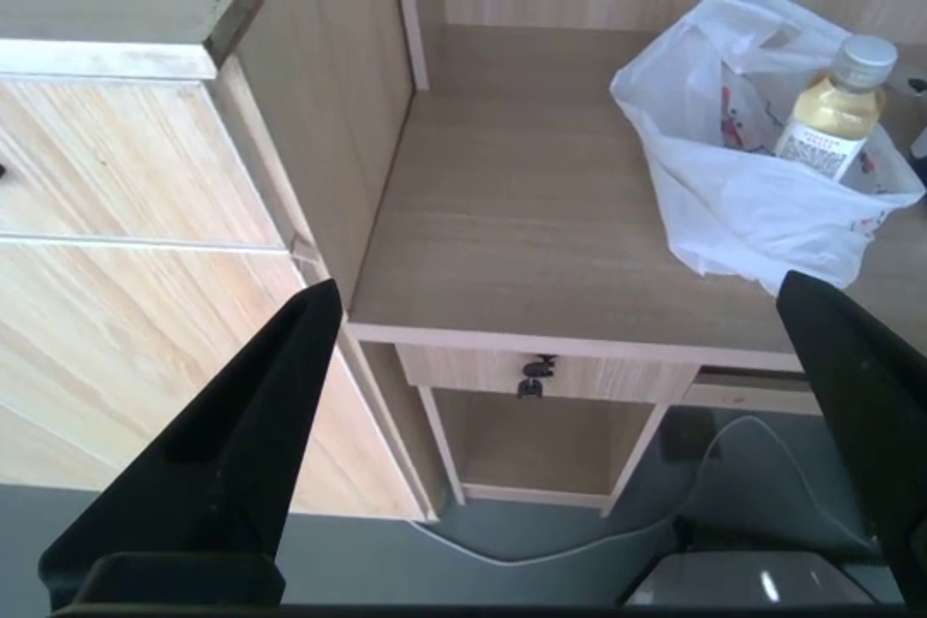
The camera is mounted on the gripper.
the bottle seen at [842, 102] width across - 56 millimetres
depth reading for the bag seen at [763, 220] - 462 millimetres
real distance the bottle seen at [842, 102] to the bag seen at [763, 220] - 101 millimetres
